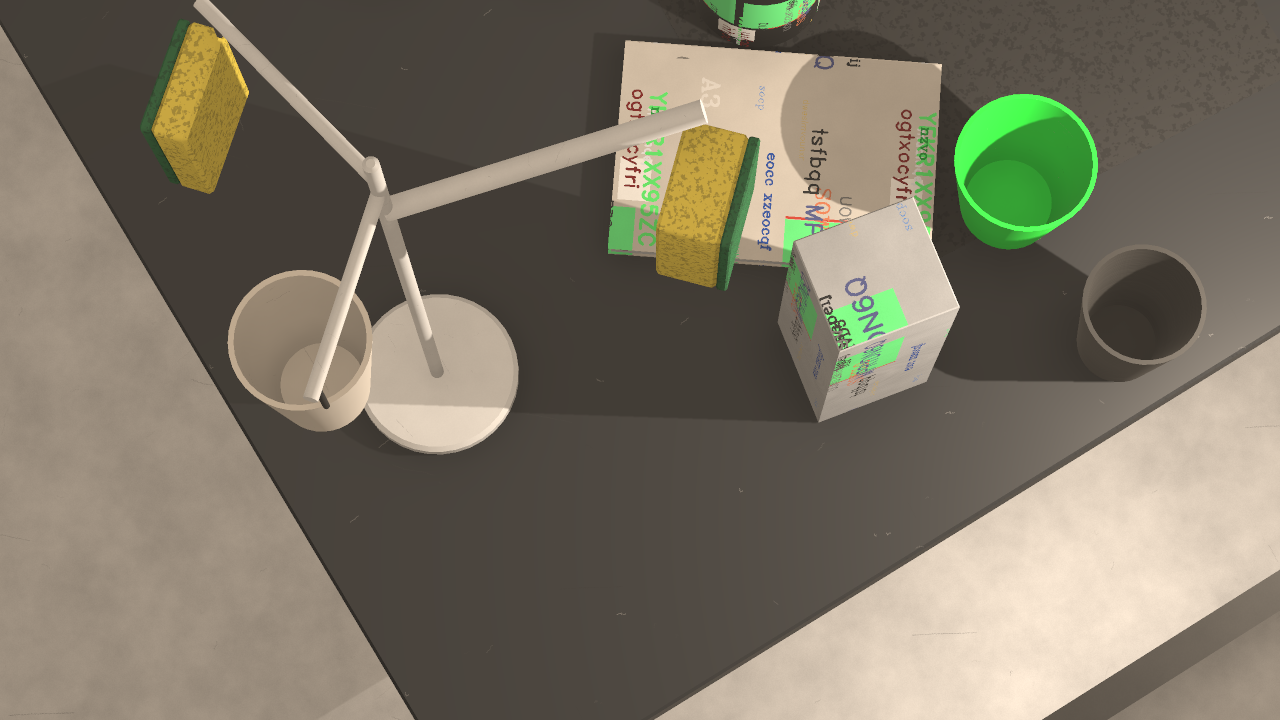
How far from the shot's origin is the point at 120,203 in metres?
1.870

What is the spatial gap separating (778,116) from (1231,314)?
32.3cm

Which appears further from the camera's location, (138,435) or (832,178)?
(138,435)

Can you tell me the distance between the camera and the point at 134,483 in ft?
8.092

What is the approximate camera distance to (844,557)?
181.6 cm

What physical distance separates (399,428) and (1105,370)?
1.487 feet

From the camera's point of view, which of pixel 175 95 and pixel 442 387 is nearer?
pixel 175 95

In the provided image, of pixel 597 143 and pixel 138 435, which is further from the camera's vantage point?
pixel 138 435

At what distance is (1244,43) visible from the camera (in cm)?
189.4

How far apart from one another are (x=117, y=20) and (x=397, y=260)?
1.481 ft

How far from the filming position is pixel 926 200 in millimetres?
1856

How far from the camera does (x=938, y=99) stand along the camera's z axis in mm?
1872

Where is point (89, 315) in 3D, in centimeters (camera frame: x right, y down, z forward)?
(-48.6, -3.9, 250.0)

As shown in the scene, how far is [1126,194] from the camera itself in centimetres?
187.0

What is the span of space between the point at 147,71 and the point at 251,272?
0.515 ft

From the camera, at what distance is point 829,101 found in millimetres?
1872

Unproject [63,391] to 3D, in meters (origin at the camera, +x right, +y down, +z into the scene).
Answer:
(-0.506, 0.028, 2.485)
